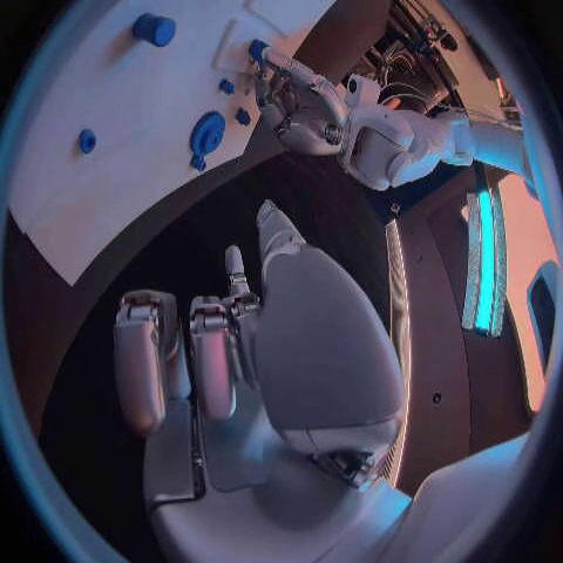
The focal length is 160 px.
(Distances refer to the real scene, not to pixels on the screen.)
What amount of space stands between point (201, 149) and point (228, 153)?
0.112 metres

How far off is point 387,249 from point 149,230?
2583 mm

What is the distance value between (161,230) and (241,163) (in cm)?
26.3

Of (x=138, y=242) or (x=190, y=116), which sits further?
(x=138, y=242)

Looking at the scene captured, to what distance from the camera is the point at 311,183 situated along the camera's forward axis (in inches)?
52.02

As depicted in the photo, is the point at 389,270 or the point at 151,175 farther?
the point at 389,270

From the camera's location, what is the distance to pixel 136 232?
20.2 cm

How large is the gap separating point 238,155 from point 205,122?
18.0cm

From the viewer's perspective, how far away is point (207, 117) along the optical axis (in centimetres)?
15.6

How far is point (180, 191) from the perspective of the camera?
258 mm

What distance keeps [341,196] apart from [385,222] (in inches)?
53.64

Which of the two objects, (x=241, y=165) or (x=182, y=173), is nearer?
(x=182, y=173)

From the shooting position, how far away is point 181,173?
0.203 metres

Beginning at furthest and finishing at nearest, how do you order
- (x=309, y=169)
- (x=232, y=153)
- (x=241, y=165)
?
(x=309, y=169) → (x=241, y=165) → (x=232, y=153)

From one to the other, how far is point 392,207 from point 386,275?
4.082 ft

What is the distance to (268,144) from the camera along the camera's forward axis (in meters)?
0.449

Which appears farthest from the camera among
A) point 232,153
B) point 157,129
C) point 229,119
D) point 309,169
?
point 309,169

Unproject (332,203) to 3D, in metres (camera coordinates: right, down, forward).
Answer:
(0.546, -0.608, 1.420)

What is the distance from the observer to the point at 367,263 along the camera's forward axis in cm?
143.7

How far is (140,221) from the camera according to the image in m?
0.197

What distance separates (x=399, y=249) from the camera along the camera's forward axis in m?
1.789

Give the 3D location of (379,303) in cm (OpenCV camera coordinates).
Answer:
(97.7, 16.8, 131.2)

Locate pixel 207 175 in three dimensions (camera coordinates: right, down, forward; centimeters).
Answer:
(-15.5, -18.8, 30.2)
